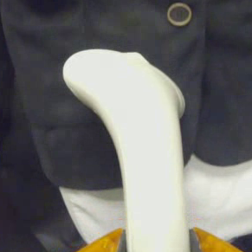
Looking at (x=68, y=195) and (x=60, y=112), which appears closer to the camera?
(x=60, y=112)

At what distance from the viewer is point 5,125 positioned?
1.126 ft

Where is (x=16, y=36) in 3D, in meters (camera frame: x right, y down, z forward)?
(-0.107, -0.095, 0.238)

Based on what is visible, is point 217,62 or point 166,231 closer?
point 166,231

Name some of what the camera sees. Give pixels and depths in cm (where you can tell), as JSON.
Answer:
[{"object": "white shirt", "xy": [237, 194], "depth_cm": 33.9}, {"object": "jacket", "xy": [155, 3], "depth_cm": 22.7}, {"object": "steamer", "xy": [146, 177]}]

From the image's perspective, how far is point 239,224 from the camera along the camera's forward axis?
37.3 centimetres

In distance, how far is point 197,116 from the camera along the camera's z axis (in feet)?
0.896

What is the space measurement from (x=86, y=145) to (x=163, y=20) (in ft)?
0.525

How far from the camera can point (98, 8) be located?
22.8cm

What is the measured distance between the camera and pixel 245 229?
0.385 metres

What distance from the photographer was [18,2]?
0.723 feet

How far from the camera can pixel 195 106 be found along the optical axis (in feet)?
0.879

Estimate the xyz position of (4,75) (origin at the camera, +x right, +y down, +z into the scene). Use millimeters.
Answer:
(-148, -68, 310)

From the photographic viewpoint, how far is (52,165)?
305 mm

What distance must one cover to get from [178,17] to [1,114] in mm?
246

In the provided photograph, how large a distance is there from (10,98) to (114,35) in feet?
0.567

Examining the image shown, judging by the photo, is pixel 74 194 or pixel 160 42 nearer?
pixel 160 42

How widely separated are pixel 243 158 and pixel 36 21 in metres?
0.286
